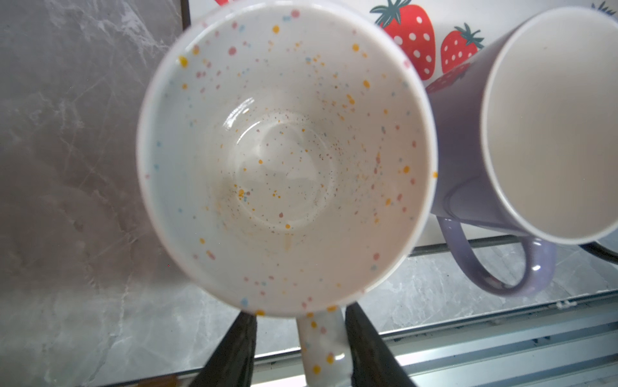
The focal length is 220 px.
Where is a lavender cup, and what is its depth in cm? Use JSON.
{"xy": [548, 123], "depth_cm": 12.2}
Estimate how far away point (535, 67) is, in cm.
11.0
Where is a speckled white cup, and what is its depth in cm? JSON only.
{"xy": [284, 160], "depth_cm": 14.4}
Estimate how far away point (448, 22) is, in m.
0.17
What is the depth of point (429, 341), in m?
0.19
